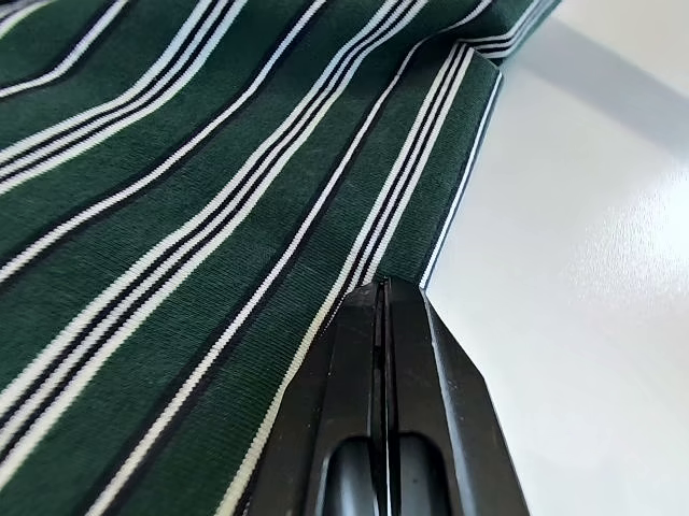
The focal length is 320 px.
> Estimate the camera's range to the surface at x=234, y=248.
Around 3.7 in.
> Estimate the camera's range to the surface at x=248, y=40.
Around 4.9 in.
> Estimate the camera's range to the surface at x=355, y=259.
Around 4.0 in.
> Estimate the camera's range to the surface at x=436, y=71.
Around 5.3 in.
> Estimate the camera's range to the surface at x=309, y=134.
Around 4.6 in.
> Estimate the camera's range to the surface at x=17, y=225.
Around 3.4 in.
